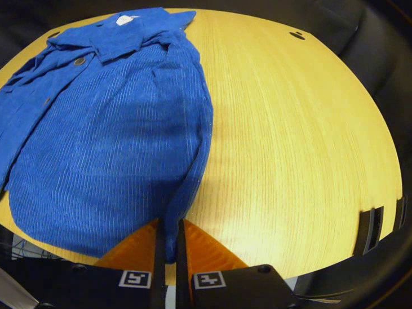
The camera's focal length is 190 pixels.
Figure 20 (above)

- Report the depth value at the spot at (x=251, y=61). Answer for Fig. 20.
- roughly 10.2 inches
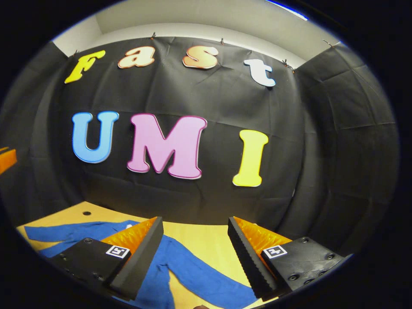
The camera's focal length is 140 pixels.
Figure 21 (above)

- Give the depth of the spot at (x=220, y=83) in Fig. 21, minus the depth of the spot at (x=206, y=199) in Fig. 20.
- 19.0 inches
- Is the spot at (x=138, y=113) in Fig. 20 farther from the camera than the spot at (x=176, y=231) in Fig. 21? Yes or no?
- no
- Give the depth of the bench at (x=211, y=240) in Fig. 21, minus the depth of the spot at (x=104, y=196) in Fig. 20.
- 14.8 inches
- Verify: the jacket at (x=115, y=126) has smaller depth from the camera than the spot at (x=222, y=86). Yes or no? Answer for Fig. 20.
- yes
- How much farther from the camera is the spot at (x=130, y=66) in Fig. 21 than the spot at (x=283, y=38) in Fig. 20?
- 8.1 inches
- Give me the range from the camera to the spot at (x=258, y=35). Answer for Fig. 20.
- roughly 13.2 inches
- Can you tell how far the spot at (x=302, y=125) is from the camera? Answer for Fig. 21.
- roughly 27.0 inches
